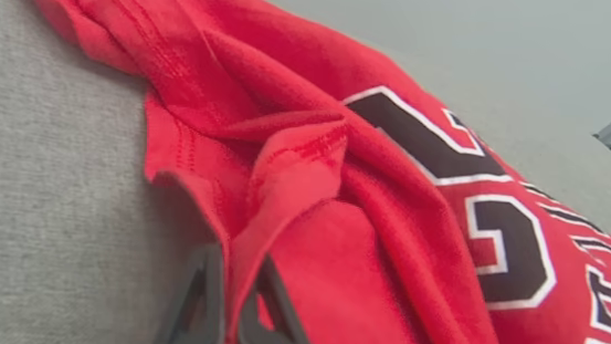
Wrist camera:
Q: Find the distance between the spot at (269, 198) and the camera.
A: approximately 14.4 cm
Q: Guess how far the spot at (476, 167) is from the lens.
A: approximately 20.7 cm
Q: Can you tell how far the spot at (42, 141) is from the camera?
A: approximately 15.8 cm
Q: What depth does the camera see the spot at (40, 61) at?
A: approximately 18.2 cm
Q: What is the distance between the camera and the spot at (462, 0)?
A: approximately 76.5 cm
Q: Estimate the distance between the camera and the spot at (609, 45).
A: approximately 91.3 cm
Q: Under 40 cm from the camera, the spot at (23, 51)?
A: yes
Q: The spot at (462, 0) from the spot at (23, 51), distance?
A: approximately 68.3 cm
